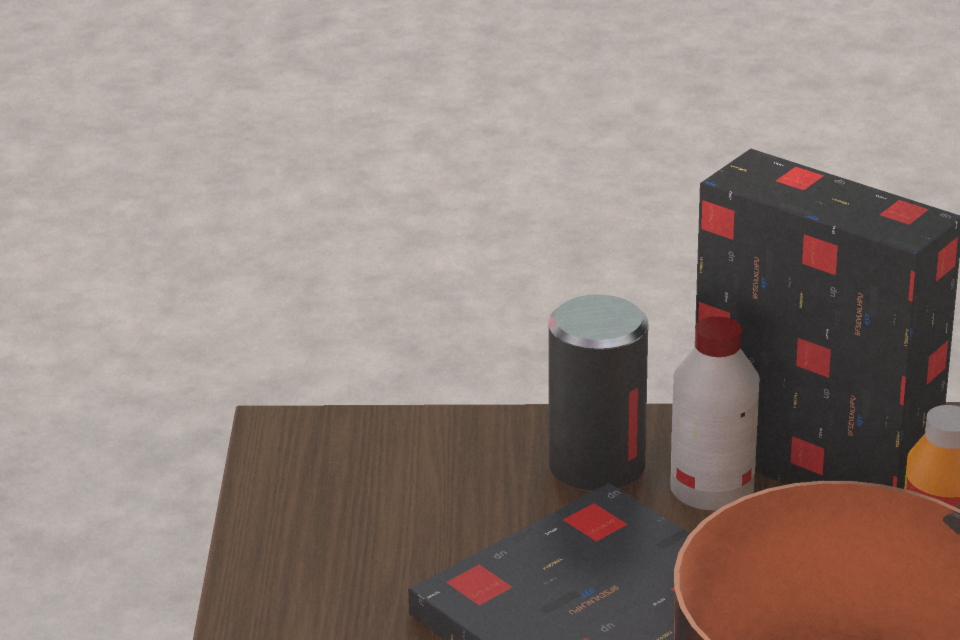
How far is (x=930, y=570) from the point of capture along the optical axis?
1.481m

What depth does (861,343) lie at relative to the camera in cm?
158.0

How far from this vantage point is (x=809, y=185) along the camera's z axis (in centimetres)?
160.0

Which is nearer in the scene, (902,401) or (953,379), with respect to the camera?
(902,401)

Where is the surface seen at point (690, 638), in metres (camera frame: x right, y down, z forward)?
(0.117, 0.176, 1.368)

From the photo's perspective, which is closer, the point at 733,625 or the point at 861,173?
the point at 733,625

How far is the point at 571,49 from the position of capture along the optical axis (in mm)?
4245

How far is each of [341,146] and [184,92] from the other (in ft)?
1.120

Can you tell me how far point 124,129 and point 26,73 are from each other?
0.954 ft

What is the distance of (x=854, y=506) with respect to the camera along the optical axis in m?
1.482

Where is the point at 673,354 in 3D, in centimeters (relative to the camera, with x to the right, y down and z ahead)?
(26.6, 4.7, 339.8)

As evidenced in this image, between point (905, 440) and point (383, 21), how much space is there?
2.858 metres

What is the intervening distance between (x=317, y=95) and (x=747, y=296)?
2.550 m

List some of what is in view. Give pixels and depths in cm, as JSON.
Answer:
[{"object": "bottle", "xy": [714, 418], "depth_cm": 161.3}, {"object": "can", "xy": [597, 392], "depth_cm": 162.3}]

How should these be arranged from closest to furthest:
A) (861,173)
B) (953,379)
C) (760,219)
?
(760,219) → (953,379) → (861,173)

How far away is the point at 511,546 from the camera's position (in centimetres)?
158.4

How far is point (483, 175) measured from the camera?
3856 mm

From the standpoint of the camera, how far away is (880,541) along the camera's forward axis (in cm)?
149.0
